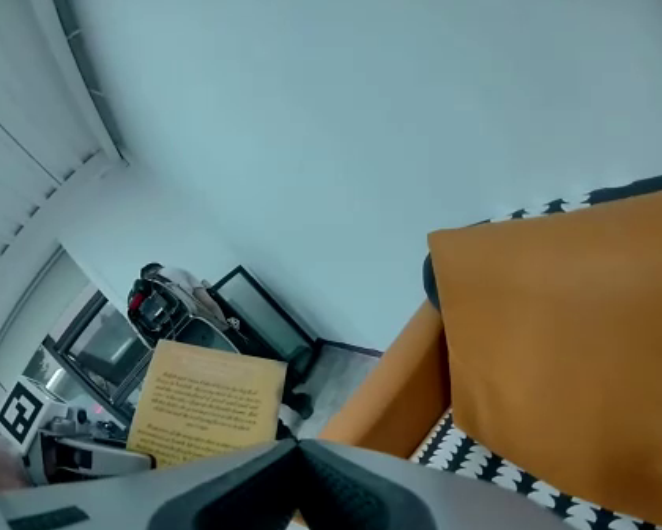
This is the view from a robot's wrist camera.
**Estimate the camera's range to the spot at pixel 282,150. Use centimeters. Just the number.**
75.5

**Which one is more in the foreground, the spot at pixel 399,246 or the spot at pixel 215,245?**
spot at pixel 399,246

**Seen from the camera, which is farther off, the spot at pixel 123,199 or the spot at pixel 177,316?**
spot at pixel 123,199

